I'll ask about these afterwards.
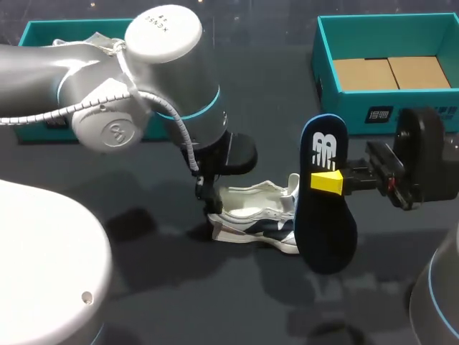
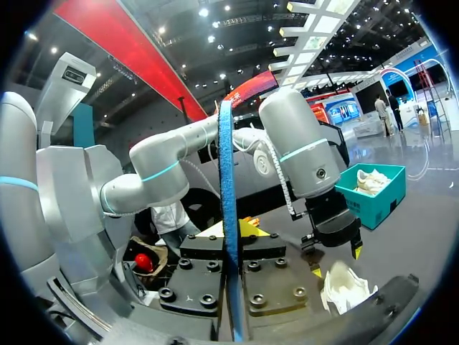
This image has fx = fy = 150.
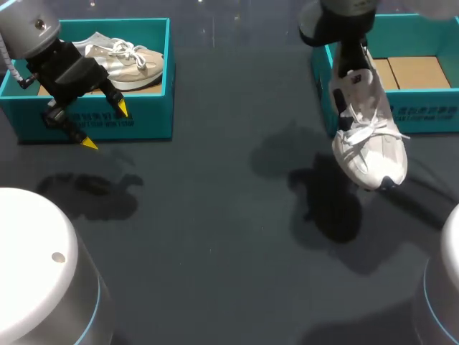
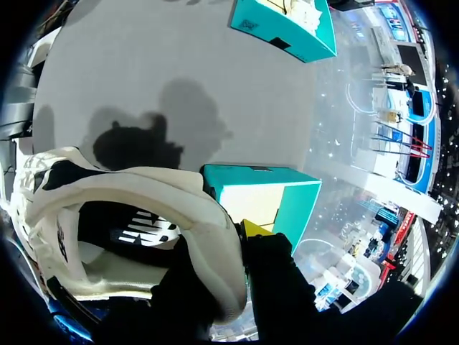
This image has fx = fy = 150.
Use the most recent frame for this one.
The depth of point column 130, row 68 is 24 cm.
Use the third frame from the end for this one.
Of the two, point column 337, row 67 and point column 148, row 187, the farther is point column 337, row 67.
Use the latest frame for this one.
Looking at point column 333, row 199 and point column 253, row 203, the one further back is point column 333, row 199.
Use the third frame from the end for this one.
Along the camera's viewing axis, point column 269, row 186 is 261 cm out.
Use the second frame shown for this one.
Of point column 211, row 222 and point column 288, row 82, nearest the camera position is point column 211, row 222.
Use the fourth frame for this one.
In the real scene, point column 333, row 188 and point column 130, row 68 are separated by 97 cm, point to point.
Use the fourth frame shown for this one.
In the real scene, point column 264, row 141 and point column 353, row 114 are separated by 67 cm, point to point.
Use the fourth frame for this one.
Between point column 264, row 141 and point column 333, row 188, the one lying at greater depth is point column 333, row 188.
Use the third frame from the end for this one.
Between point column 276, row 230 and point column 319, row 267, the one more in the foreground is point column 319, row 267.
